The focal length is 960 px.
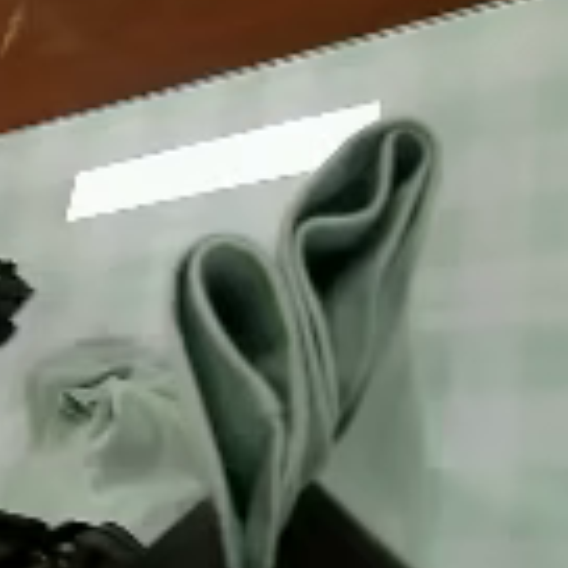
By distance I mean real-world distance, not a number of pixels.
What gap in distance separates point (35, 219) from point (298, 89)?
240 millimetres

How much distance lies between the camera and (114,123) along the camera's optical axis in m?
0.736

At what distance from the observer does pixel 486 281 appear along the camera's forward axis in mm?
522

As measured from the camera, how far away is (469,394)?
500 mm

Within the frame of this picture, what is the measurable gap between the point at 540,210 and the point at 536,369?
0.090 metres

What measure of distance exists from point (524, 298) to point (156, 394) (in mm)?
226

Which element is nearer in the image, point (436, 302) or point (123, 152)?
point (436, 302)

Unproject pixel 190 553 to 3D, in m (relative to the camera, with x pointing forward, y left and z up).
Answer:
(0.152, 0.015, -0.043)

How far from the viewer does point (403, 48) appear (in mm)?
615

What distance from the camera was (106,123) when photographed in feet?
2.436

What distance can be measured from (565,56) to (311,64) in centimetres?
17.4

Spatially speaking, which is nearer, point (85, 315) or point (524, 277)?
point (524, 277)

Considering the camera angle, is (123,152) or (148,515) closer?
(148,515)

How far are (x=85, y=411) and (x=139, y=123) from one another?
0.229 metres

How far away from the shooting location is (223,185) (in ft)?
2.144

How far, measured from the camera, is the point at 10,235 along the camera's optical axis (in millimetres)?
753

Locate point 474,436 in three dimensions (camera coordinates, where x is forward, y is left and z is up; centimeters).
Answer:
(49.0, -9.7, -7.8)

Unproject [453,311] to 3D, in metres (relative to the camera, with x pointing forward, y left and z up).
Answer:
(0.525, -0.092, -0.015)

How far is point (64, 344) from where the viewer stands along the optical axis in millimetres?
676

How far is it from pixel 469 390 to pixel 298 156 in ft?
0.679

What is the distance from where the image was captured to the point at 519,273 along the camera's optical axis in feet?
1.683
